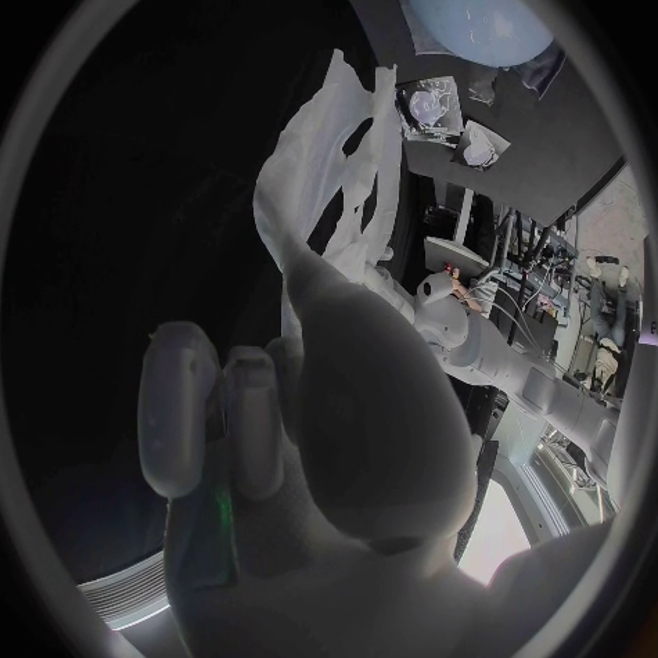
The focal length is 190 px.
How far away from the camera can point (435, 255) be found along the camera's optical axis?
62.62 inches

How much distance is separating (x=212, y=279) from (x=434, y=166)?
0.798 m

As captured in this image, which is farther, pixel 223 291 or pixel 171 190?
pixel 223 291

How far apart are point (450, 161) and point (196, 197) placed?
75.4cm

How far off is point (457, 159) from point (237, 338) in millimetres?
853

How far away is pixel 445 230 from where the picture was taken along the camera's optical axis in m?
2.184

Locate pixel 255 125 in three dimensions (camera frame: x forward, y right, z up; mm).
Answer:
(367, -195, 442)

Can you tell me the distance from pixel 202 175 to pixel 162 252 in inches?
6.81

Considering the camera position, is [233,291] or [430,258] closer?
[233,291]

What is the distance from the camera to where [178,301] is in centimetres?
36.6

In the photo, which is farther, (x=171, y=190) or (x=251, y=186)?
(x=251, y=186)

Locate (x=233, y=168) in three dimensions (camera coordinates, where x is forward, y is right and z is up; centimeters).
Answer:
(37.8, -24.5, 33.4)

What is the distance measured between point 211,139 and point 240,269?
0.984 feet

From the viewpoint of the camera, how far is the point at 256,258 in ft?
1.782

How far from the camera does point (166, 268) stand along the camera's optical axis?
1.058 ft

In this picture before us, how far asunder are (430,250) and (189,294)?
1804 millimetres

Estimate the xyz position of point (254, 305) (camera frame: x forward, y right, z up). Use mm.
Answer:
(589, -247, 63)

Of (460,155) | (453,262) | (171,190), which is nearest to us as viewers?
(171,190)

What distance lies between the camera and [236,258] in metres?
0.481

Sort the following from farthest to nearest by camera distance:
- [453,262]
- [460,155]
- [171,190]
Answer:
[453,262]
[460,155]
[171,190]

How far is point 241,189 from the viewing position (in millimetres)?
421

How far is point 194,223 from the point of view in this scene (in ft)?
1.148

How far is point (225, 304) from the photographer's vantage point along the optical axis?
0.490 metres
